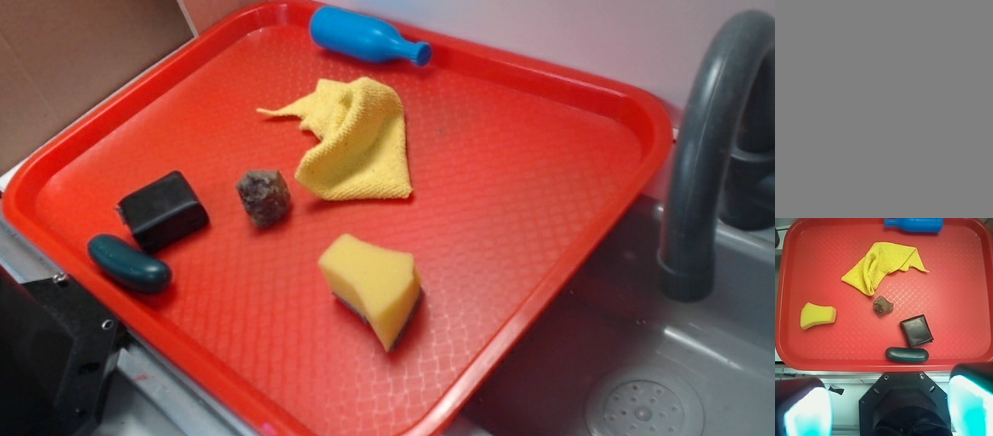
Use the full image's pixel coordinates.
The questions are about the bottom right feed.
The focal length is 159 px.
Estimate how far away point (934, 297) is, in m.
0.286
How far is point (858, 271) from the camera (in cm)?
28.2
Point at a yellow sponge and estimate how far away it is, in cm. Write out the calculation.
Location: (817, 314)
Opposite edges: (800, 315), (836, 315)
Size in pixels = 836 - 800 = 36 px
Actual size ≈ 5.9 cm
Distance = focal length · actual size / size in pixels = 159 · 5.9 / 36 = 26.1 cm
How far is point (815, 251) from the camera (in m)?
0.292
